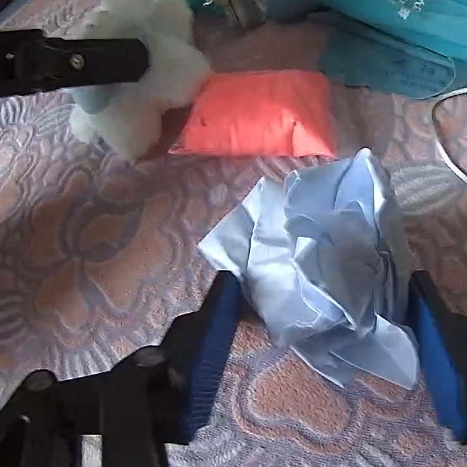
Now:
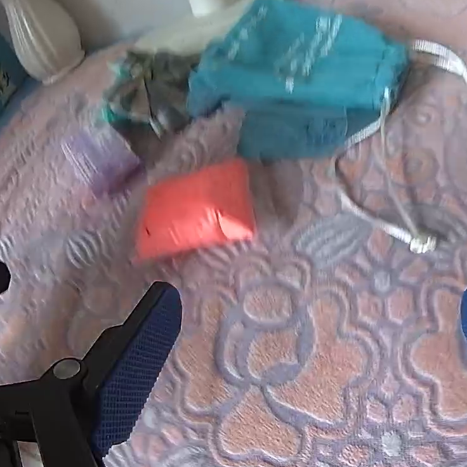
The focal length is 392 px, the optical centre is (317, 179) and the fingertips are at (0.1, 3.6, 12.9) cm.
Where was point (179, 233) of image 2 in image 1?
[242, 133]
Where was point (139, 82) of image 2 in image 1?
out of view
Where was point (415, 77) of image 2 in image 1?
out of view
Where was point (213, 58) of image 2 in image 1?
out of view
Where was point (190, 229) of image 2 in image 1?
[256, 131]
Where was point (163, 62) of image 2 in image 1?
out of view
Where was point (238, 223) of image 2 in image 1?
[317, 139]
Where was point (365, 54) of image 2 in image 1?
out of view
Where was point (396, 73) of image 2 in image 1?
out of view
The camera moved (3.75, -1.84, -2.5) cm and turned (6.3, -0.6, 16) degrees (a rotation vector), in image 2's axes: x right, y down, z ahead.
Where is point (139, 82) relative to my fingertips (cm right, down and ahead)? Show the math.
In image 1: out of view, so can't triangulate
Estimated depth ≈ 24.1 cm
Right of the camera ≈ -12.2 cm
Down from the camera ≈ -6.6 cm
From the fingertips = (right, down, depth) - fingertips = (-12.2, -6.6, 24.1) - (0.1, 3.6, 12.9) = (-12.3, -10.2, 11.2) cm
Would closing now pinch that exact spot? no
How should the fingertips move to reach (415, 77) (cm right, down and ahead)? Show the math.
In image 1: out of view, so can't triangulate
Estimated depth ≈ 23.4 cm
Right of the camera ≈ 6.1 cm
Down from the camera ≈ -6.4 cm
From the fingertips = (right, down, depth) - fingertips = (6.1, -6.4, 23.4) - (0.1, 3.6, 12.9) = (6.0, -10.0, 10.5) cm
Would closing now pinch that exact spot? no
